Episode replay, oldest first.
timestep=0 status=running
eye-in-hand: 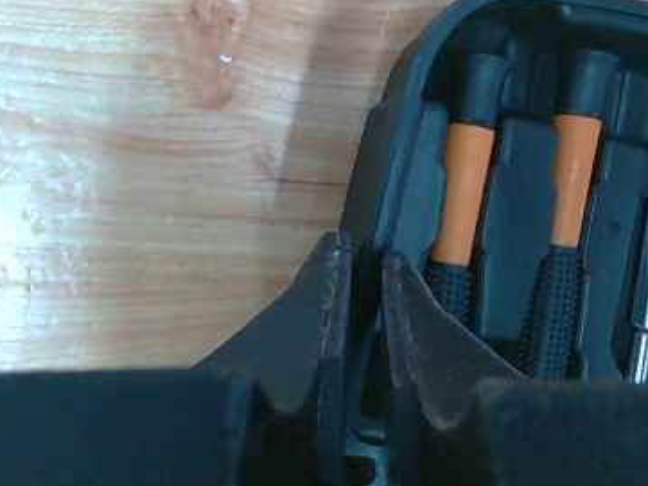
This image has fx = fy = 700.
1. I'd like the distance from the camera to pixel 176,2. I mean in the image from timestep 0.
15.5cm
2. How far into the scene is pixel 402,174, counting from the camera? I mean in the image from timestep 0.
14.7cm
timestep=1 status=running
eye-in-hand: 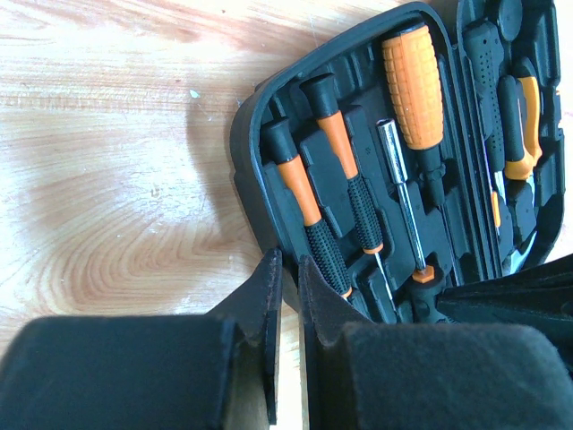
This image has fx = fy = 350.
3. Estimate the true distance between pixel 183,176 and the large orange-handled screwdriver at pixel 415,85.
12.0cm
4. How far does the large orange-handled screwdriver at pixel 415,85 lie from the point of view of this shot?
17.3cm
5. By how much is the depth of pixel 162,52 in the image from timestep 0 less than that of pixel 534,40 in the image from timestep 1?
7.4cm
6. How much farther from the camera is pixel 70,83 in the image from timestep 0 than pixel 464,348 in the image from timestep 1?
11.9cm
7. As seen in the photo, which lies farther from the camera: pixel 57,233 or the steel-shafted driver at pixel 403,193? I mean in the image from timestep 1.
the steel-shafted driver at pixel 403,193
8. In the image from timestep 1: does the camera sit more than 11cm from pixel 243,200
yes
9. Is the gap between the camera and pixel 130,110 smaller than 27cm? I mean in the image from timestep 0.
yes
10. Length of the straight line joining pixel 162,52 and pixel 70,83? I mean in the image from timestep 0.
2.0cm
